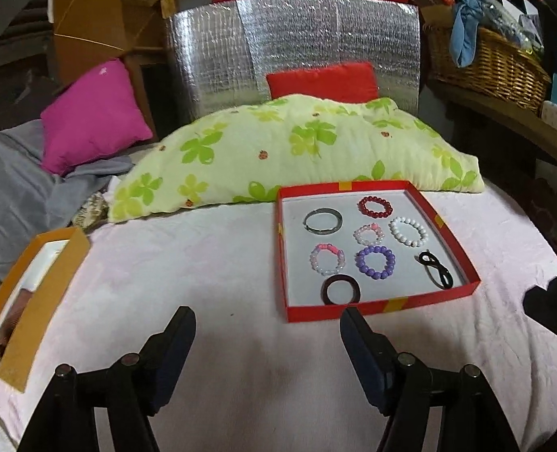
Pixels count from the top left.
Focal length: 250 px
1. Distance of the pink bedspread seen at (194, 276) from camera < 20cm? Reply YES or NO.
NO.
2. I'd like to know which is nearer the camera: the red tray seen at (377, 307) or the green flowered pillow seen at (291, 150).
The red tray.
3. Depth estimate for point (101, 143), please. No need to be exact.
58cm.
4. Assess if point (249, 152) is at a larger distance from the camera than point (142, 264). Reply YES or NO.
YES.
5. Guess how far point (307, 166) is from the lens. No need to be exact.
46cm.
